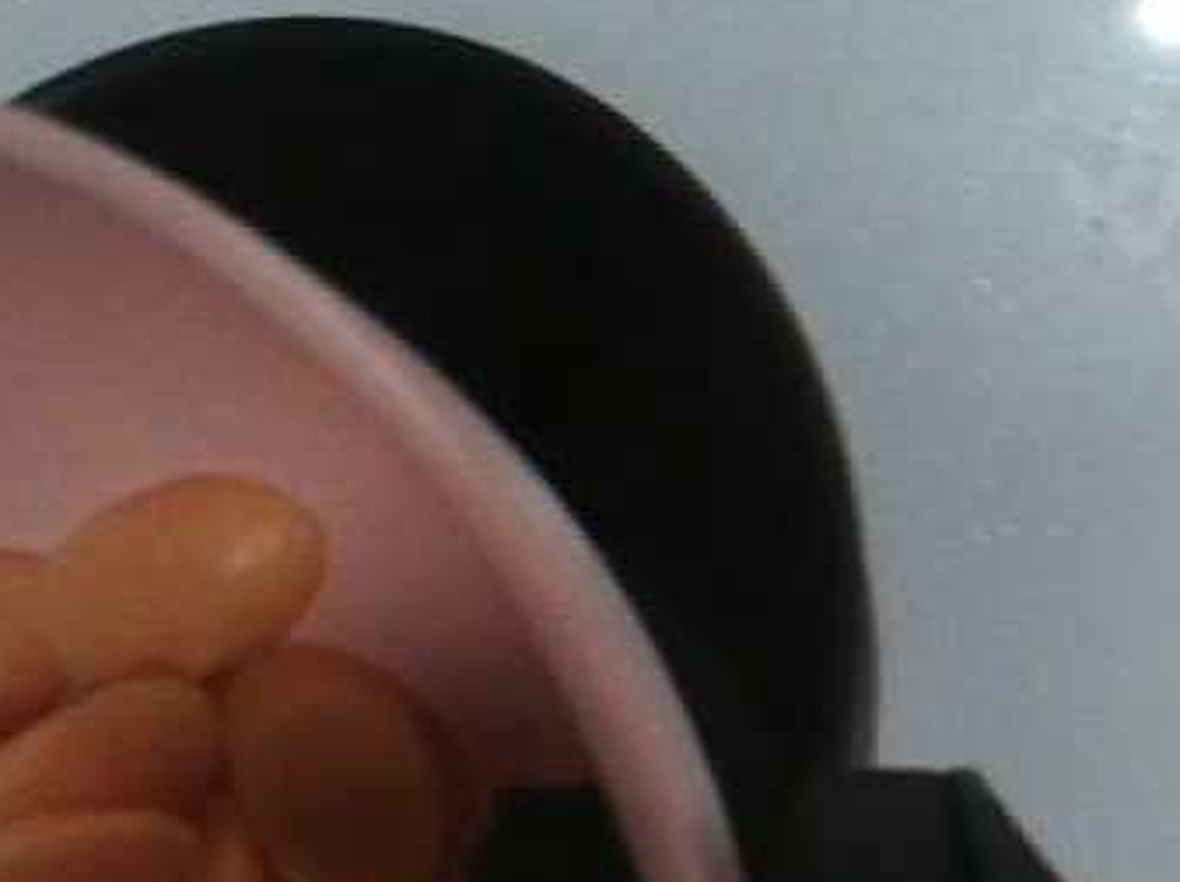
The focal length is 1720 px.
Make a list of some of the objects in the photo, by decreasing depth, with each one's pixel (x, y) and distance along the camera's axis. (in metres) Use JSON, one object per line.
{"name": "black bowl", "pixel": [533, 243], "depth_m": 0.289}
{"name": "orange bean", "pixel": [194, 575], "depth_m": 0.147}

